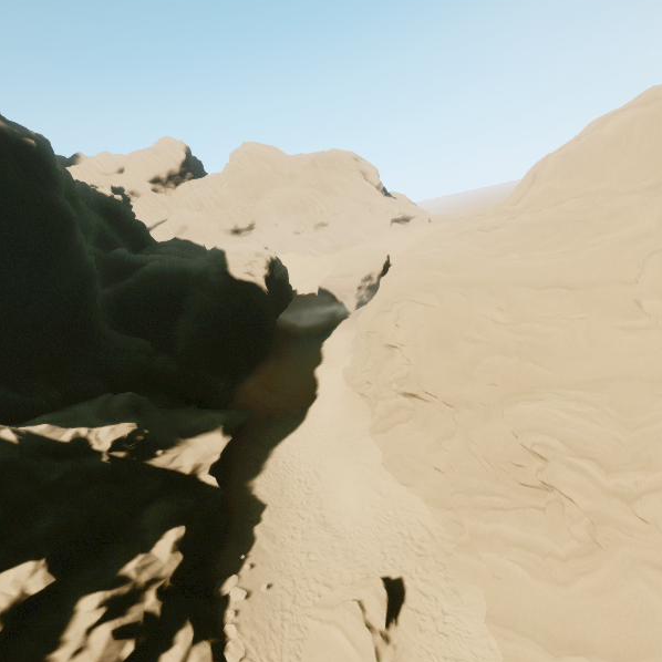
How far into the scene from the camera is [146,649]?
11.9m

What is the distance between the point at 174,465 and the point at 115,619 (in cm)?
791

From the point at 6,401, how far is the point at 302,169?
6758cm

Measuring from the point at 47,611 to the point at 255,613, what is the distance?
7.14 m

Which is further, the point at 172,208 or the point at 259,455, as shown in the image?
the point at 172,208

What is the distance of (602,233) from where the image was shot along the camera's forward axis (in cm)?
1431

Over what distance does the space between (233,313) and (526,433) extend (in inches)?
1027

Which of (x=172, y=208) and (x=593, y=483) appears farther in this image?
(x=172, y=208)

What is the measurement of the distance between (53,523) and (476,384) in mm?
17449

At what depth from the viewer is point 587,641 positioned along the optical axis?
32.1ft

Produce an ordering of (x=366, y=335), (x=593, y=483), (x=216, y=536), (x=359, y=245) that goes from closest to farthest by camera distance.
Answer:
(x=593, y=483) → (x=216, y=536) → (x=366, y=335) → (x=359, y=245)

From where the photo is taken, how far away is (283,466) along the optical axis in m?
23.0

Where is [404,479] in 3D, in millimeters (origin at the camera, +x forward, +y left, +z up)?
(18481, -3889, -7873)

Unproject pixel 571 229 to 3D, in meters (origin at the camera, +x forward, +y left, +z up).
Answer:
(15.40, -10.49, 4.40)

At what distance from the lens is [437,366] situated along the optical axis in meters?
16.3

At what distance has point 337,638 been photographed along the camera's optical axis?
11.9m

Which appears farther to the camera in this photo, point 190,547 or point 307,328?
point 307,328

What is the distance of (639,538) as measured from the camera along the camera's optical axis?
9.45m

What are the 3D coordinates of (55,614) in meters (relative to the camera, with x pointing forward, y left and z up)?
(11.32, 8.86, -9.16)

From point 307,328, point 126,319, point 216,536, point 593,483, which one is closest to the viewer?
point 593,483

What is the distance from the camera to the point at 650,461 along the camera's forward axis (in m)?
9.57

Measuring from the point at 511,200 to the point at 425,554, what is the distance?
1883cm

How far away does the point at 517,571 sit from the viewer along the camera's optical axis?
11930mm
